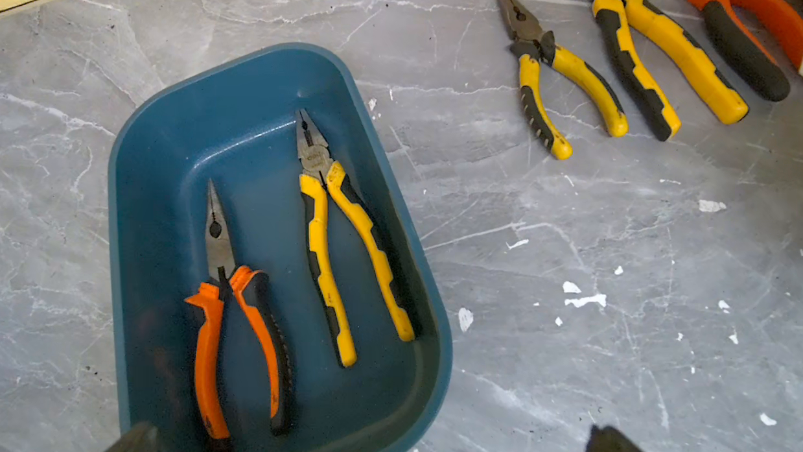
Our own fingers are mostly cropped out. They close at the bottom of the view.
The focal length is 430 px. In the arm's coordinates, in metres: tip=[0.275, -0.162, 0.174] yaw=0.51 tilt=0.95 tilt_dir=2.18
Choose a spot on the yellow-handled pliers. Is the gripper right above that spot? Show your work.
Yellow-handled pliers: pixel (325, 179)
Going straight down, the gripper lands at: (399, 445)
Error right in the picture ~ -0.049 m
Error up in the picture ~ 0.154 m
Picture right, in the arm's axes = (cos(yaw), sin(yaw)) = (cos(0.51), sin(0.51)) = (0.873, 0.488)
Picture up, in the arm's axes = (-sin(yaw), cos(yaw)) = (-0.488, 0.873)
Move = error right * picture right + error up * picture up = -0.049 * (0.873, 0.488) + 0.154 * (-0.488, 0.873) = (-0.118, 0.111) m
Goal = tip + move = (0.275, -0.162) + (-0.118, 0.111) = (0.157, -0.051) m
Distance to move = sqrt((-0.118)**2 + 0.111**2) = 0.162 m
Lined up (within 0.02 m)? 0.162 >= 0.02, so no
